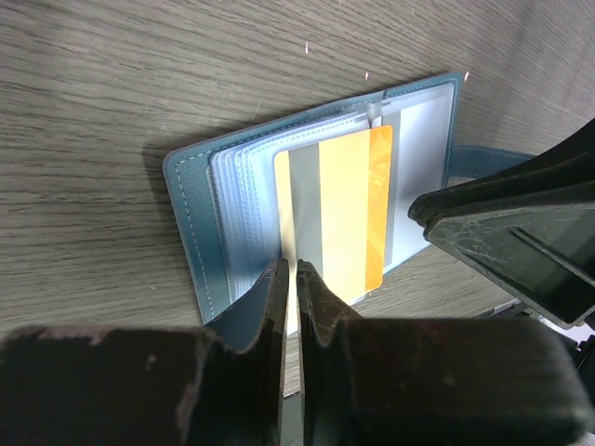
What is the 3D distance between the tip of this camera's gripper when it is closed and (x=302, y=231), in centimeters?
1.6

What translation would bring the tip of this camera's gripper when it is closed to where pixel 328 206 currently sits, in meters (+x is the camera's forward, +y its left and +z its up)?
(0.000, -0.016, 0.026)

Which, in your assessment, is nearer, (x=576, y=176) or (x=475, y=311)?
(x=576, y=176)

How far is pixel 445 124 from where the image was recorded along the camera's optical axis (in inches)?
7.37

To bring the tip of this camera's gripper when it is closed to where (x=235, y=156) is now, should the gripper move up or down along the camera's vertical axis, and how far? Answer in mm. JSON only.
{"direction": "up", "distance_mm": 41}

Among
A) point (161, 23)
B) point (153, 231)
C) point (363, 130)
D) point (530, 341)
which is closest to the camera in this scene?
point (530, 341)

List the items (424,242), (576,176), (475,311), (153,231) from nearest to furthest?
(153,231) < (576,176) < (424,242) < (475,311)

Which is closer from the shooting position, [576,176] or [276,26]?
[276,26]

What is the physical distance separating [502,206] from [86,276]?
16.0 centimetres

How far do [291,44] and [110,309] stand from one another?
110mm

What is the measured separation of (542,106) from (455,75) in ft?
0.468

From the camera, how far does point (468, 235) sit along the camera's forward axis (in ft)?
0.520

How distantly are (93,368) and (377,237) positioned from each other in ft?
0.502

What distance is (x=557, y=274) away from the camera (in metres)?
0.167

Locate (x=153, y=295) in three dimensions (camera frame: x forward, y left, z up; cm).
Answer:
(13.0, 5.2, -2.5)

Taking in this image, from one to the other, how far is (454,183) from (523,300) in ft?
0.290

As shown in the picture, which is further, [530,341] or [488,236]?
[488,236]

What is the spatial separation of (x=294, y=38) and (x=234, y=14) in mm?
24

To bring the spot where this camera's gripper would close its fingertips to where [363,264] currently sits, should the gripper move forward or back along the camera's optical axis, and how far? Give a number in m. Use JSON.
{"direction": "forward", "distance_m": 0.027}

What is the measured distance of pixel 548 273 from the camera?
0.167 metres

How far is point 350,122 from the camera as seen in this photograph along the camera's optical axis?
14.0 centimetres

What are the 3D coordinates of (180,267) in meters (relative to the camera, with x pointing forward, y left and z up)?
(0.132, 0.043, -0.015)

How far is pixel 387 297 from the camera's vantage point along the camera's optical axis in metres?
0.234

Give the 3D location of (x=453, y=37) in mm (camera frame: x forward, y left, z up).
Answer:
(180, -77, 94)

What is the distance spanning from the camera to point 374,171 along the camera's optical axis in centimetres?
15.6

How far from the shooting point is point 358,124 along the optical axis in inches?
5.64

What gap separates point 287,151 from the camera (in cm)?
12.9
